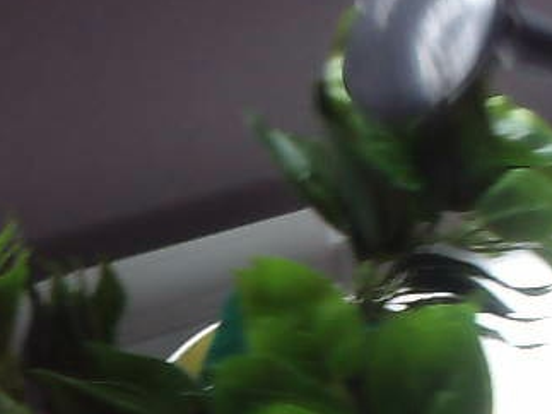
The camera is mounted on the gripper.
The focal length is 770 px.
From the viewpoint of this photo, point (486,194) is 361 mm away.
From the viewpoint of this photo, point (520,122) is 388 mm away.
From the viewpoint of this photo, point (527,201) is 353 mm away.
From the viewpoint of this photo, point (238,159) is 624 mm away.
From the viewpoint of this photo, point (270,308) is 262 mm away.
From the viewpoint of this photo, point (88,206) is 608 mm away.
